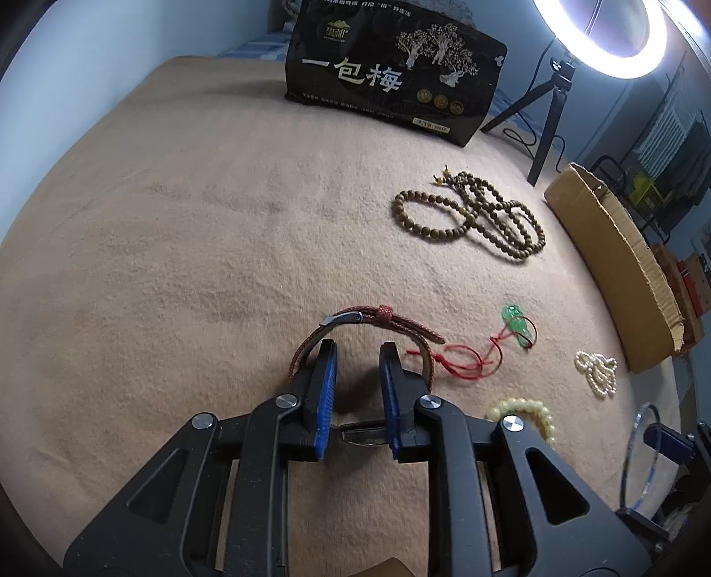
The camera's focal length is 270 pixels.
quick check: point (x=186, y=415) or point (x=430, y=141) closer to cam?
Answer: point (x=186, y=415)
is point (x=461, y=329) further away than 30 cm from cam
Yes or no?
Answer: No
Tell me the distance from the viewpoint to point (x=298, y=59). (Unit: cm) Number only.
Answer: 21.9
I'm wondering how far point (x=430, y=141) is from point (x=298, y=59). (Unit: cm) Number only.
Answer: 17.6
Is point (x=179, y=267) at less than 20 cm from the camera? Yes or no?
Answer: Yes
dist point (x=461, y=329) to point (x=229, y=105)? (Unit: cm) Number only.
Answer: 30.4
